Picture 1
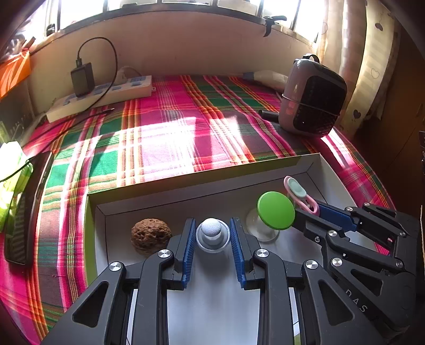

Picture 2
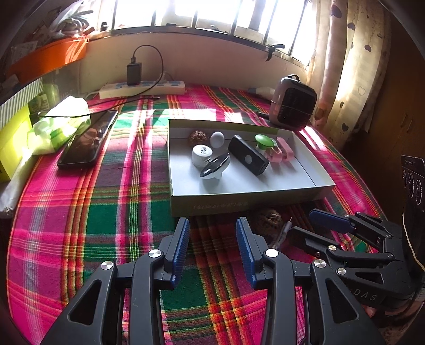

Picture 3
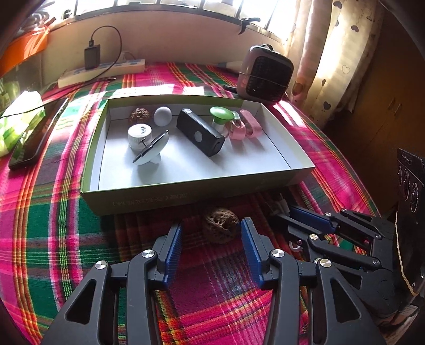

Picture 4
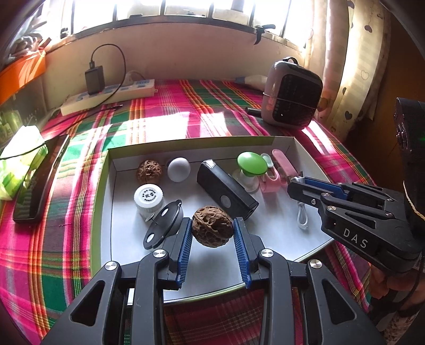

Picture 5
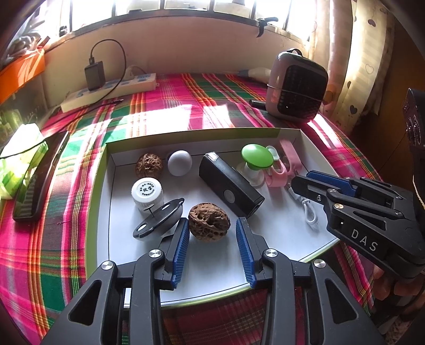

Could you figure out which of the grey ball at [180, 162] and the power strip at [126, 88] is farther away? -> The power strip lies farther out.
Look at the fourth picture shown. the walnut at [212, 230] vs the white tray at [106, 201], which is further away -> Farther: the white tray
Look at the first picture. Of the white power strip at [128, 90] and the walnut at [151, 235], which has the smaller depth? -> The walnut, it seems.
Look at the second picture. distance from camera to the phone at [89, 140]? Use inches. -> Depth: 8.3 inches.
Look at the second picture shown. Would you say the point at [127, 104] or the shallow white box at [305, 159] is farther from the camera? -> It's the point at [127, 104].
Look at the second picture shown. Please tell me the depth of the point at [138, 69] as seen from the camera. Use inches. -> Roughly 13.4 inches from the viewpoint.
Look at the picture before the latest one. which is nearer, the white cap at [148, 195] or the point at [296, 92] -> The white cap at [148, 195] is in front.
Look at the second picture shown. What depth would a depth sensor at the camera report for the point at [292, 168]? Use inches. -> The camera is 10.4 inches from the point at [292, 168].
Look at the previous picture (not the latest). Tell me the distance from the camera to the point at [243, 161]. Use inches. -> Close to 6.5 inches.
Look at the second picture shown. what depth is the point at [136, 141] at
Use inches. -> Approximately 9.3 inches.
